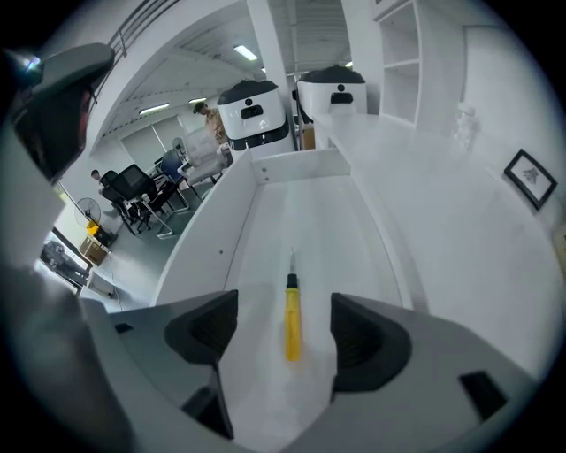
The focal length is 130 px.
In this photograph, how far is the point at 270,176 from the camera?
38.7 cm

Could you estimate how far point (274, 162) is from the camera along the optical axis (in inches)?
13.99

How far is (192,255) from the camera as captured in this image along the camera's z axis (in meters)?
0.16

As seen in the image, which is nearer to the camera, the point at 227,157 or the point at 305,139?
the point at 305,139

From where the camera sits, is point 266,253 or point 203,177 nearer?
point 266,253

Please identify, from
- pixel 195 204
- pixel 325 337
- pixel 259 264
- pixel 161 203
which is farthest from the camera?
pixel 195 204

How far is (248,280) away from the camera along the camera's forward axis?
21.7 centimetres

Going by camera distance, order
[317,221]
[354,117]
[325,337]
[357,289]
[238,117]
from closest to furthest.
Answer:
[325,337]
[357,289]
[317,221]
[354,117]
[238,117]

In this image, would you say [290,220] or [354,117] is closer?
[290,220]

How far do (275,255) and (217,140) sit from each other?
193.2 centimetres

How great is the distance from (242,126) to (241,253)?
106.1cm

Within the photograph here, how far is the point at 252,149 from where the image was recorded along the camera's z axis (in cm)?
100.4

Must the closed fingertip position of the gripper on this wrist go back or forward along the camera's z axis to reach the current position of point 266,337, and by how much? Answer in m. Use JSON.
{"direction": "forward", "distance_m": 0.049}

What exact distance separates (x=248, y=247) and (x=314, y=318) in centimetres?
17.4

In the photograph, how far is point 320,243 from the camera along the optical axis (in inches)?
9.32

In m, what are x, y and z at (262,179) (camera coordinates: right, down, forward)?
(-0.071, -0.151, 0.394)

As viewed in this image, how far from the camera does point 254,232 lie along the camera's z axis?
286mm

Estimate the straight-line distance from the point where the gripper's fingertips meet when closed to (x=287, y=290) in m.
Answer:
0.08

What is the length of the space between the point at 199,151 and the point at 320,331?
2117 millimetres

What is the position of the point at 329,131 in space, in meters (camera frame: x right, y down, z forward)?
(0.120, -0.263, 0.306)

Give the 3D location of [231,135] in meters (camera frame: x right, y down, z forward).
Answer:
(-0.439, -0.752, 0.917)

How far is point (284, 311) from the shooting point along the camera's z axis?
0.18m

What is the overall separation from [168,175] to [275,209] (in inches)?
79.37

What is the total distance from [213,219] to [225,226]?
33 millimetres

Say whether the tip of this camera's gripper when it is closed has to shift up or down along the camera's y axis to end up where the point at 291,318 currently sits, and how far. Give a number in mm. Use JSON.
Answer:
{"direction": "down", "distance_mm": 65}

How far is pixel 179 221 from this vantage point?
1.61 meters

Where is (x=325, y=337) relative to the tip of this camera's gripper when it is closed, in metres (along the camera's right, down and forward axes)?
(0.059, 0.091, 0.037)
